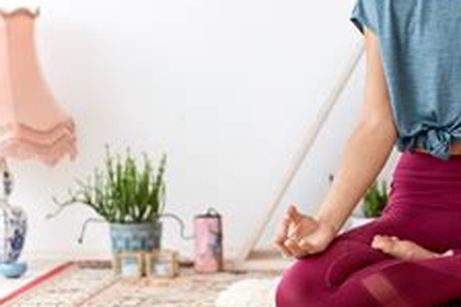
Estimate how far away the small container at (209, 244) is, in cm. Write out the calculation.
Endpoints: (207, 210), (208, 273)
Actual span ≈ 14.3 cm
Span in the image = sqrt((208 - 207)^2 + (273 - 210)^2) = 63 px
Focal length ≈ 1760 px
Depth = focal length * actual span / span in the image = 1760 * 14.3 / 63 = 399.5 cm
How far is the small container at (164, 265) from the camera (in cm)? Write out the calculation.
Endpoints: (145, 265), (179, 265)
Actual span ≈ 7.6 cm
Span in the image = 179 - 145 = 34 px
Depth = focal length * actual span / span in the image = 1760 * 7.6 / 34 = 393.4 cm
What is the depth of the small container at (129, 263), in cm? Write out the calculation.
Endpoints: (112, 264), (150, 264)
Actual span ≈ 8.5 cm
Span in the image = 150 - 112 = 38 px
Depth = focal length * actual span / span in the image = 1760 * 8.5 / 38 = 393.7 cm
